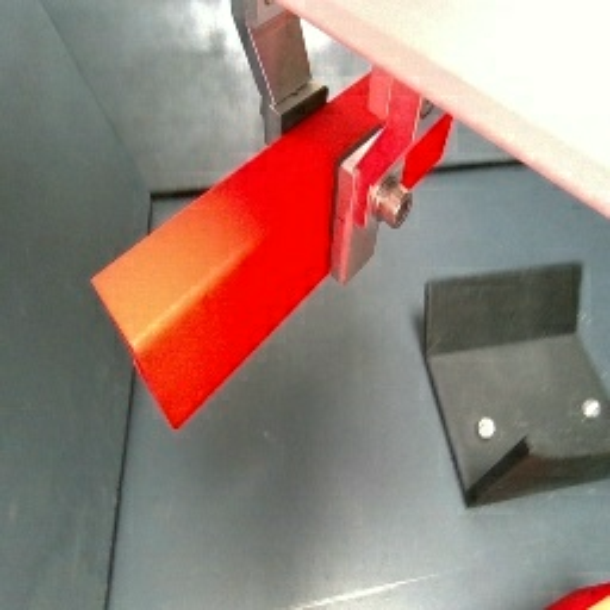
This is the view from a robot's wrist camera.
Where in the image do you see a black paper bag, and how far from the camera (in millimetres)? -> I can't spot any black paper bag.
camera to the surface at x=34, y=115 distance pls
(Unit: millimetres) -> Approximately 254 millimetres
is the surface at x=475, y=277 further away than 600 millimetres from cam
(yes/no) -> No
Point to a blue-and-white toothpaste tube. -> I can't find the blue-and-white toothpaste tube in this picture.
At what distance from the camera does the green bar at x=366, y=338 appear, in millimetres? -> I don't see any green bar in this image.
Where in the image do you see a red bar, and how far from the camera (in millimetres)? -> x=227, y=275, 115 millimetres
